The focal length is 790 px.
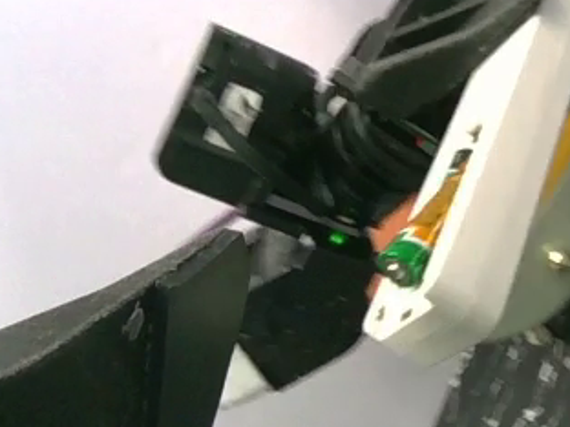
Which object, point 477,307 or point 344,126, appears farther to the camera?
point 344,126

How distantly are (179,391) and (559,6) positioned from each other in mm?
152

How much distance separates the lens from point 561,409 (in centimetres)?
65.2

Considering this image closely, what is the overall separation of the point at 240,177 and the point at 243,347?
82 mm

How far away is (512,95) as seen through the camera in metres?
0.19

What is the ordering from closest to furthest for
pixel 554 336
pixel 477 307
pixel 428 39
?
pixel 477 307, pixel 428 39, pixel 554 336

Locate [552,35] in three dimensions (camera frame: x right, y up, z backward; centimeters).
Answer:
(7.3, 4.9, -20.6)

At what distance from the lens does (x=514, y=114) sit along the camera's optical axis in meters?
0.19

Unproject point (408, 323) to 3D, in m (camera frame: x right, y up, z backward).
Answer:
(0.027, -0.024, -0.175)

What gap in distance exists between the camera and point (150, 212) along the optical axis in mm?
803

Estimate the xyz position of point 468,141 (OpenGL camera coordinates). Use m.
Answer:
(0.047, 0.018, -0.199)

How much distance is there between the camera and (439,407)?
85.7 cm

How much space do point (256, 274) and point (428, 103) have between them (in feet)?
0.48

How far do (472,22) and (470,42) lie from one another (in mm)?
11

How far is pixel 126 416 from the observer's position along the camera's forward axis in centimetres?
10.9

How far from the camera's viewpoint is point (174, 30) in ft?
2.62

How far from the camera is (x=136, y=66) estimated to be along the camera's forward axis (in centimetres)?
79.3

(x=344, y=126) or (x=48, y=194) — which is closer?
(x=344, y=126)

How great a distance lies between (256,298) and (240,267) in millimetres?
224

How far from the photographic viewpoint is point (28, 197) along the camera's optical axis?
30.78 inches

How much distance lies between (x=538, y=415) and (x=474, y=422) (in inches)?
4.08

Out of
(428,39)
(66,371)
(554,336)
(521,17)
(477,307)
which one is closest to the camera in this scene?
(66,371)

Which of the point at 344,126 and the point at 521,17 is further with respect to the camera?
the point at 344,126
